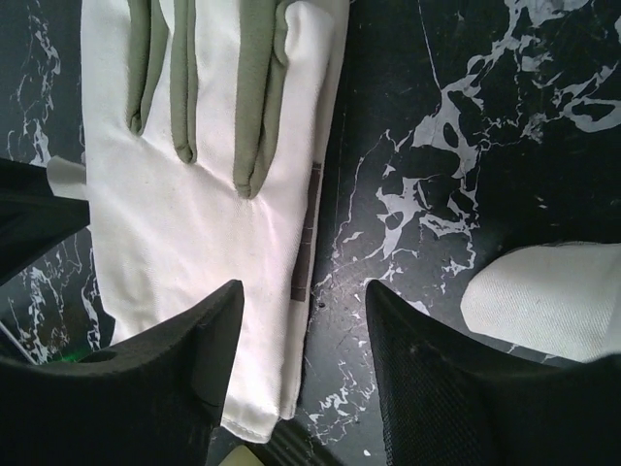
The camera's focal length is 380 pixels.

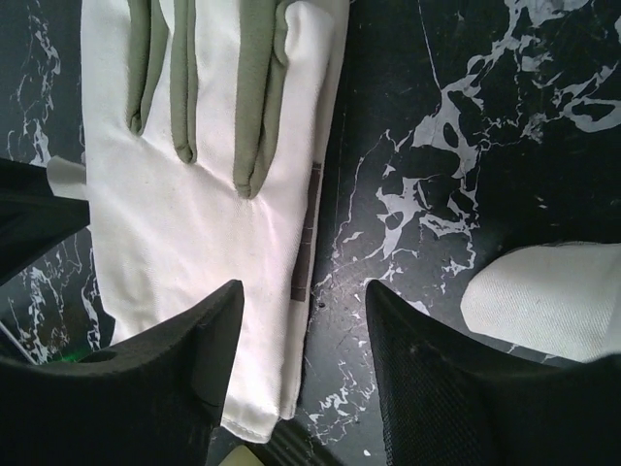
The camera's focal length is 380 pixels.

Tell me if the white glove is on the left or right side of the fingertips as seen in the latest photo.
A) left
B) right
A

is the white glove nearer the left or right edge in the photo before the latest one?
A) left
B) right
A

